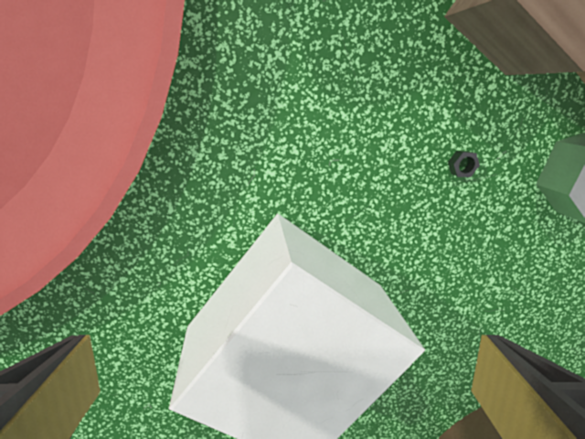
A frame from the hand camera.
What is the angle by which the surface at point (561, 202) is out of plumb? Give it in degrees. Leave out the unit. 0
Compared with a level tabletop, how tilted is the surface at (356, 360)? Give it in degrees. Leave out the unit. 0
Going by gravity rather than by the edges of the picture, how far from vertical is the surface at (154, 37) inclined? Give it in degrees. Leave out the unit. 46
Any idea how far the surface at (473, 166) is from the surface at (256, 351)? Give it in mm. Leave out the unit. 107
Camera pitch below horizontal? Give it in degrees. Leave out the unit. 68
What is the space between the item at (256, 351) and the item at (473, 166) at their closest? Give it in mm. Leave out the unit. 55
